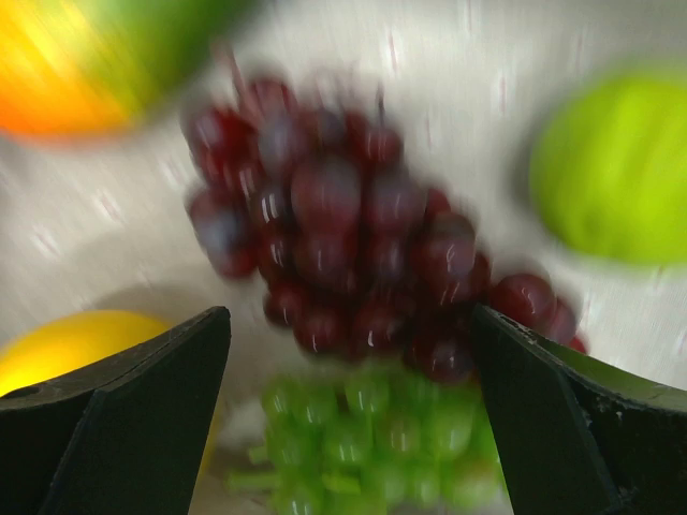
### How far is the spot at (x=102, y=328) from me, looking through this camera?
around 151 millimeters

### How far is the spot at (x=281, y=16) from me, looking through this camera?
around 153 millimeters

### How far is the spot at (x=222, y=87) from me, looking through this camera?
around 166 millimeters

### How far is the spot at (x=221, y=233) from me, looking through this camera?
around 135 millimeters

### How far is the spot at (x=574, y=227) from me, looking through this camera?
around 141 millimeters

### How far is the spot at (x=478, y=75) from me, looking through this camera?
around 157 millimeters

